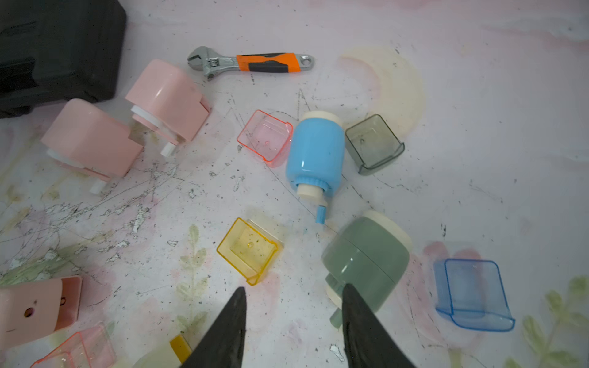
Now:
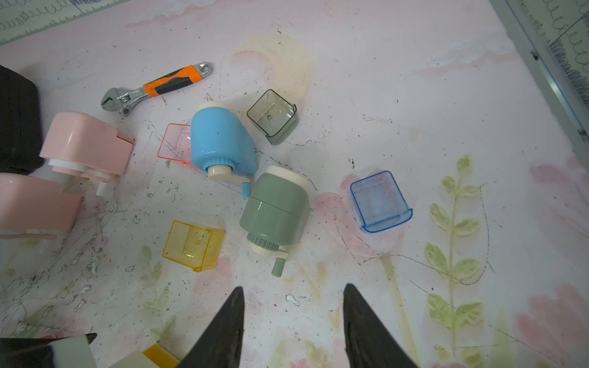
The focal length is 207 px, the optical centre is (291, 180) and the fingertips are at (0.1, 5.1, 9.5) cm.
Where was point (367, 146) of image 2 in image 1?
[466, 217]
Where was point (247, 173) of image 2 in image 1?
[327, 197]
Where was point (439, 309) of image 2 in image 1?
out of view
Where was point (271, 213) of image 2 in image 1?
[366, 267]
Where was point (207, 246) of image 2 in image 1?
[267, 260]
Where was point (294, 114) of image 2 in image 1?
[399, 153]
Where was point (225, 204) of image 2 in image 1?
[289, 217]
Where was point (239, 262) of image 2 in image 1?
[289, 286]
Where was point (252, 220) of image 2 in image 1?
[343, 266]
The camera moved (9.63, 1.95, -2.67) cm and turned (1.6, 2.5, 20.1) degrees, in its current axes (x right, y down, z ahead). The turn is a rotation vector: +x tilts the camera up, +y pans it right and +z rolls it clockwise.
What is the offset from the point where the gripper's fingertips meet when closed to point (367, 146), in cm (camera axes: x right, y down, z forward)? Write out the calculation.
In image 1: (466, 217)
Lens distortion: small
Without the rotation = (466, 217) rotated by (-1.6, -2.5, -20.1) degrees = (454, 163)
Parallax in x = 454 - 367 = 87 px
Pixels from centre = 454 - 291 = 163 px
Depth = (focal length · move right - pixels from centre · move ahead) / parallax = (207 · 9.63 - 163 · (-2.67)) / 87 = (1993.41 - (-435.21)) / 87 = 2428.62 / 87 = 27.9 cm
Right of the camera ≈ 10.3 cm
Down from the camera ≈ -4.3 cm
Offset = (right, down, depth) - fingertips = (10.3, -4.3, 27.9) - (0.1, 5.1, 9.5) = (10.2, -9.4, 18.4) cm
Between the fingers? no
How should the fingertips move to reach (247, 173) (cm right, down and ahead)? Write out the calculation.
In image 1: (327, 197)
Lens distortion: small
Without the rotation = (327, 197) rotated by (-1.6, -2.5, -20.1) degrees = (323, 191)
Parallax in x = 323 - 247 = 76 px
Pixels from centre = 323 - 291 = 32 px
Depth = (focal length · move right - pixels from centre · move ahead) / parallax = (207 · 9.63 - 32 · (-2.67)) / 76 = (1993.41 - (-85.44)) / 76 = 2078.85 / 76 = 27.4 cm
Right of the camera = (x - centre x) · depth / focal length = (247 - 291) · 27.4 / 207 = -5.8 cm
Down from the camera = (y - centre y) · depth / focal length = (173 - 180) · 27.4 / 207 = -0.9 cm
Offset = (right, down, depth) - fingertips = (-5.8, -0.9, 27.4) - (0.1, 5.1, 9.5) = (-5.9, -6.0, 17.9) cm
Between the fingers? no
